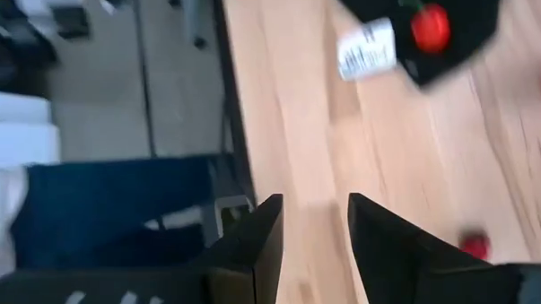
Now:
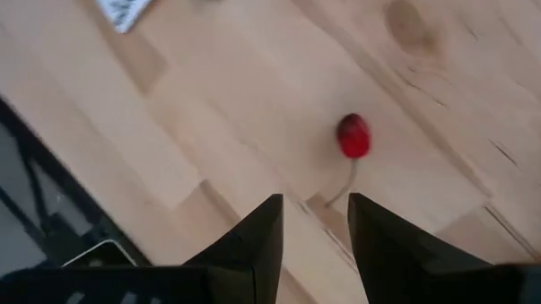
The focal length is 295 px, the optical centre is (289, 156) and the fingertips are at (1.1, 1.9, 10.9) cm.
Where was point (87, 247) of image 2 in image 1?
[231, 194]
